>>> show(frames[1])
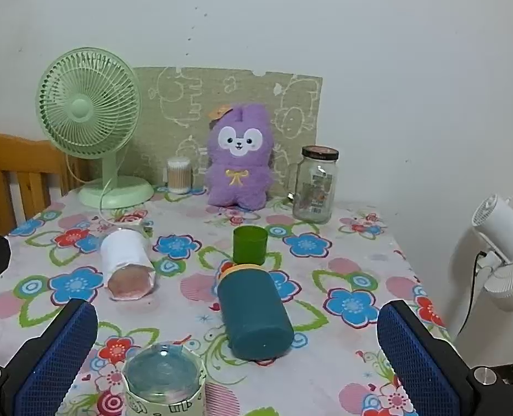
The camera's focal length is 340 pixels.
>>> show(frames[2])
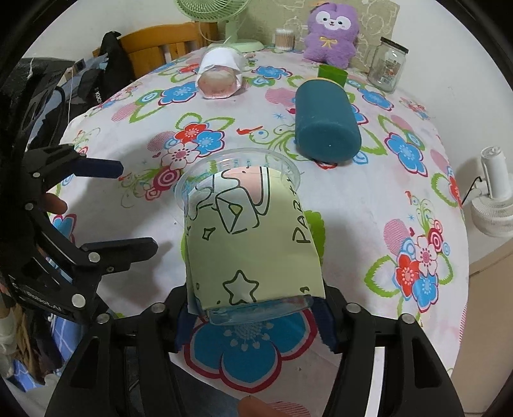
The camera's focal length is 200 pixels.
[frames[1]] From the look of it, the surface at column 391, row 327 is 9.8 cm from the camera.
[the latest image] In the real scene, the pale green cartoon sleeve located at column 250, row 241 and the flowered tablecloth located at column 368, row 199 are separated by 14.9 cm, point to point.
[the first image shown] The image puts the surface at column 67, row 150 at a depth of 59.8 cm.
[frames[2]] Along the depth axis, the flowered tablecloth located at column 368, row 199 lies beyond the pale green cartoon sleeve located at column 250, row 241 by 9.4 cm.
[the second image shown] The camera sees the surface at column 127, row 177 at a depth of 17.8 cm.
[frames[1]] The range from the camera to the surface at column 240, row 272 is 38.2 cm.
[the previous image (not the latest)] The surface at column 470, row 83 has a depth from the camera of 67.3 cm.
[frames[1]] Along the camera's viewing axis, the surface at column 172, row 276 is 45.7 cm out.
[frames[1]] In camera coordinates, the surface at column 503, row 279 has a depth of 63.4 cm.
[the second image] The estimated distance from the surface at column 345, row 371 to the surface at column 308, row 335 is 8.2 cm.
